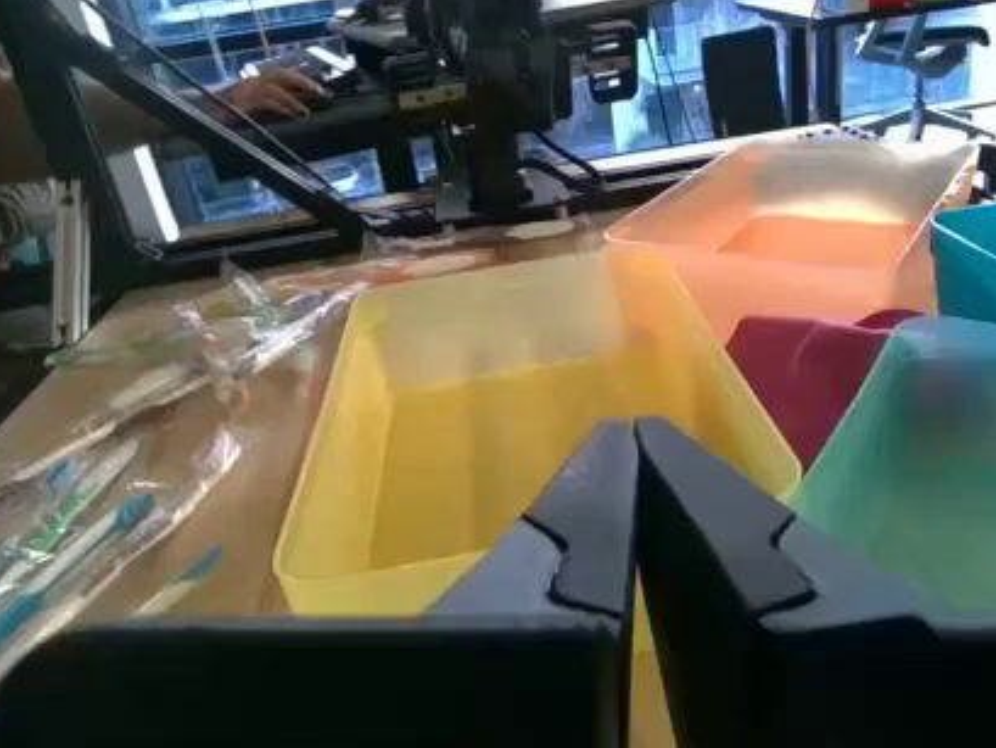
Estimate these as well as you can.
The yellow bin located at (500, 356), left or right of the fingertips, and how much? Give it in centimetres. left by 5.5 cm
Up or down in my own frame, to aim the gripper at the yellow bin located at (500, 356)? down
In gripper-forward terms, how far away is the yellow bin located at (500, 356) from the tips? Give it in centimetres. 36.2 cm
